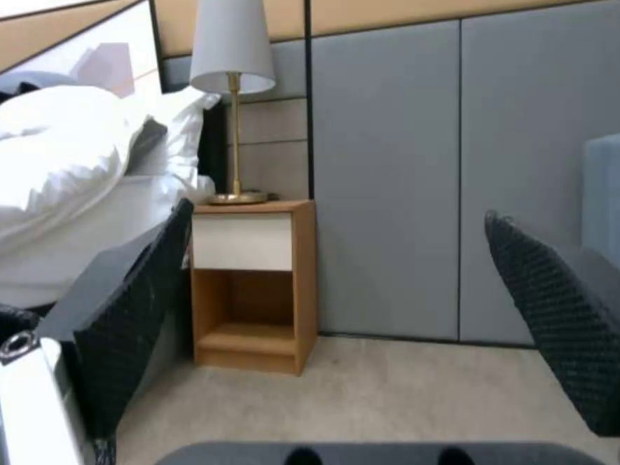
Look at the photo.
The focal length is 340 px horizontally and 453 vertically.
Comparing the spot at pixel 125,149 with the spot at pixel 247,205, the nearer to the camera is the spot at pixel 125,149.
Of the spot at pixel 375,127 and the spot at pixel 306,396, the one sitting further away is the spot at pixel 375,127.
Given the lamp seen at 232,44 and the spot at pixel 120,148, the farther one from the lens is the lamp seen at 232,44.
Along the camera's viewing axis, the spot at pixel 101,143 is 33.3 inches out.
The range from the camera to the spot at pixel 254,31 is 45.9 inches.
